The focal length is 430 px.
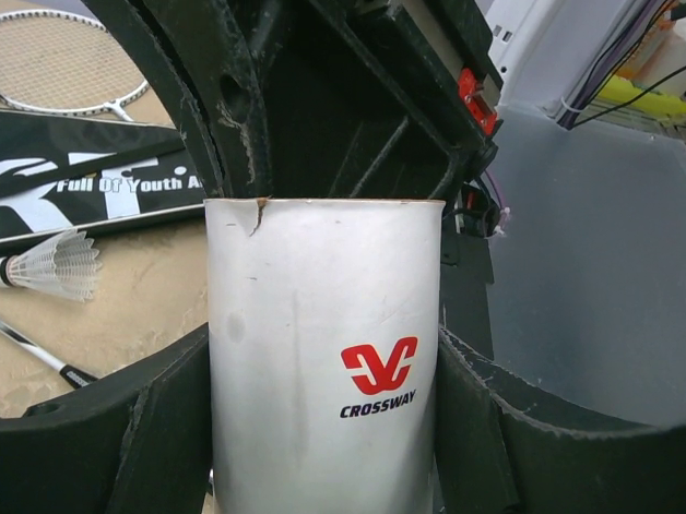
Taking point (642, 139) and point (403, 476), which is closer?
point (403, 476)

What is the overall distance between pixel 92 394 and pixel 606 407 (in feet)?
1.541

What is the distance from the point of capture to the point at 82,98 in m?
0.531

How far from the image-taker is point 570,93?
0.689 meters

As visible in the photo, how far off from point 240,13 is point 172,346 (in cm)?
8.1

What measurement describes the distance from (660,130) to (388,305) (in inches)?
36.71

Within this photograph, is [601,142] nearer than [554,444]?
No

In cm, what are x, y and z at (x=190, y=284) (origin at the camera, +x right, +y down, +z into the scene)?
(-14.7, 2.6, 41.2)

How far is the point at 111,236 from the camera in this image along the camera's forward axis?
0.423m

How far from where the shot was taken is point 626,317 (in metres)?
0.488

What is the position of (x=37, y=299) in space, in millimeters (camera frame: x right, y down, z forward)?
(-267, 37, 373)

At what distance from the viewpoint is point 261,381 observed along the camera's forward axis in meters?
0.093

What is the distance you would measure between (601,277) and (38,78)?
0.748 m

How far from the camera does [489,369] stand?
98 millimetres

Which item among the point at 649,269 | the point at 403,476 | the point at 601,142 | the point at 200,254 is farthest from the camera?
the point at 601,142

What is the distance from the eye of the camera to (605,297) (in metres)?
0.499

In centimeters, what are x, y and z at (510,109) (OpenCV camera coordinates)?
(28.2, -24.8, 70.7)

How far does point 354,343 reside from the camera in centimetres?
9.1

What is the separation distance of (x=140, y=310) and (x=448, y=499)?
35.1 centimetres

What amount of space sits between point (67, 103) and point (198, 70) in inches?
21.71

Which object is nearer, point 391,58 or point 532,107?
point 391,58

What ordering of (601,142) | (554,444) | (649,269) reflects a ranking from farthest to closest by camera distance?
(601,142), (649,269), (554,444)

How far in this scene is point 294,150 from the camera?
0.100 m
